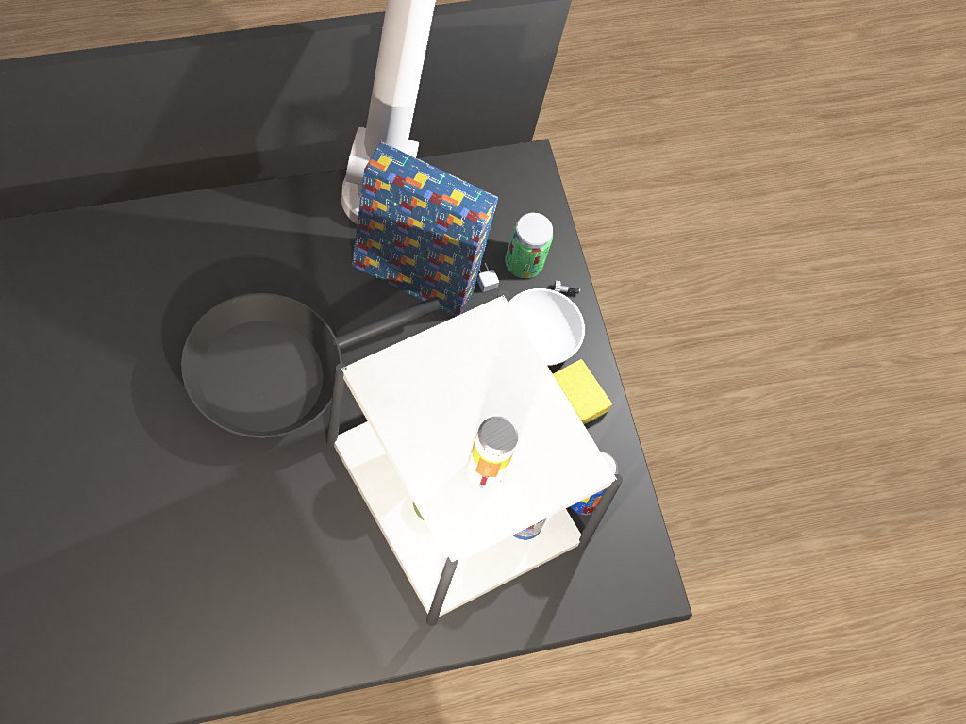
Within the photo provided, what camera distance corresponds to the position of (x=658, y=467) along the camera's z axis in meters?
3.61

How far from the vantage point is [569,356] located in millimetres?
2721

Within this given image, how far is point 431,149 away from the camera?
3.02 metres

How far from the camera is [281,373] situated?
105.93 inches

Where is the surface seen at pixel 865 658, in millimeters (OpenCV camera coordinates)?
(758, 588, 3493)

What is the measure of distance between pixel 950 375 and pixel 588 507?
1.45 m

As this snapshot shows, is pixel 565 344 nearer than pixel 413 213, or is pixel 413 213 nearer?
pixel 413 213

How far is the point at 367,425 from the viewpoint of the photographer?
265.9 cm

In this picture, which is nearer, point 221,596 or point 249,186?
point 221,596

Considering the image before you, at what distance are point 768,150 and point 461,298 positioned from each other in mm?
1482

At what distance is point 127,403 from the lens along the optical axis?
2642mm

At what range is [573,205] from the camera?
385.1cm

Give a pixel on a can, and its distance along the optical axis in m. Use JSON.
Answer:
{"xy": [491, 452], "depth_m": 2.254}

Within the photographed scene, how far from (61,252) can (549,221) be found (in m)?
0.76

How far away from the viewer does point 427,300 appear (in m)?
2.70

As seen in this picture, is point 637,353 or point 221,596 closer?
point 221,596

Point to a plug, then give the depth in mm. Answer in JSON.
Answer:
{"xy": [488, 280], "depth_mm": 2784}

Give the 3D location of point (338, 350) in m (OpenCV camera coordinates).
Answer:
(-0.220, -0.018, 2.674)

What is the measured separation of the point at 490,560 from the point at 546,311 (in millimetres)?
429
